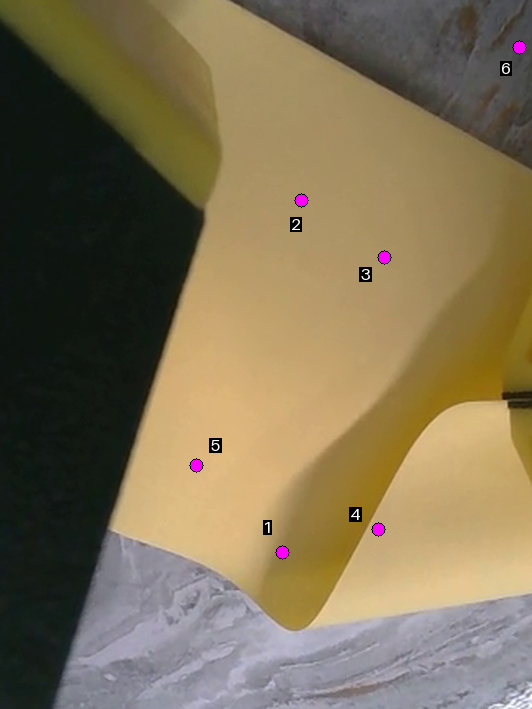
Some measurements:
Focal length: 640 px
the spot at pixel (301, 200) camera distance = 9.8 centimeters
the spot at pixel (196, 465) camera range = 12.1 centimeters
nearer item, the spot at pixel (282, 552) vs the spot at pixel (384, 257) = The spot at pixel (384, 257)
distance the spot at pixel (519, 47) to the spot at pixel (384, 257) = 3.3 centimeters
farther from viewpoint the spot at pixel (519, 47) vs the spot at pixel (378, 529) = The spot at pixel (378, 529)
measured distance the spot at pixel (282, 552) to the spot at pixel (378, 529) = 2.1 centimeters
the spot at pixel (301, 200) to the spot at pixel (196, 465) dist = 5.3 centimeters
